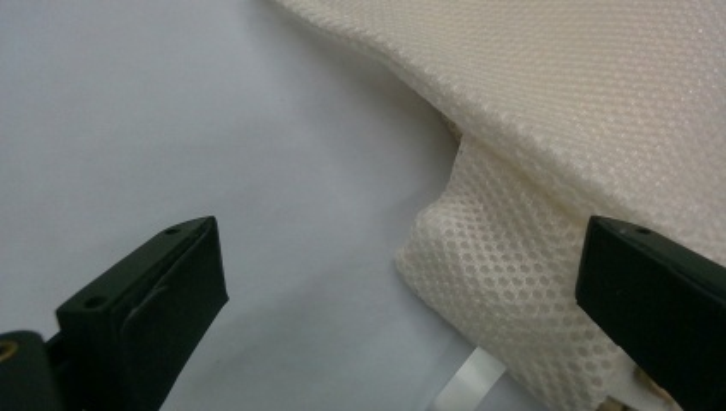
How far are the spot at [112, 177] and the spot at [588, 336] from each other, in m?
0.179 m
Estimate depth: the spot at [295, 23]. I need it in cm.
20.0 cm
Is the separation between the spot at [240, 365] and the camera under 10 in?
yes
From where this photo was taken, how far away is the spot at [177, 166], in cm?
15.7 cm
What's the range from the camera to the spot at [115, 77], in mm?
175 mm
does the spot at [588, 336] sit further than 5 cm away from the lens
yes
